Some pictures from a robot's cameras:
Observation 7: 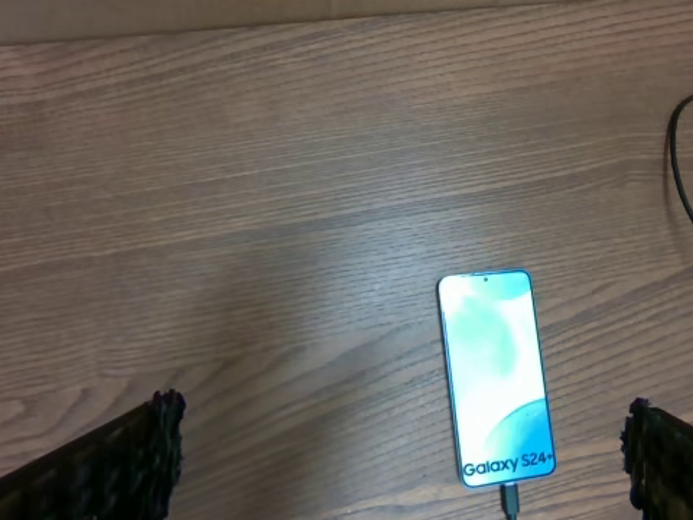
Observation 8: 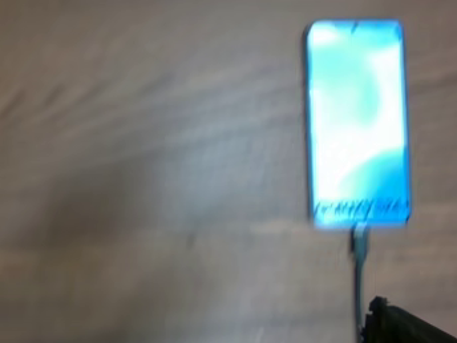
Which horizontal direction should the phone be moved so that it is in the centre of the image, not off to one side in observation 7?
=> Left.
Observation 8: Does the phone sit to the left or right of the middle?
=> Right.
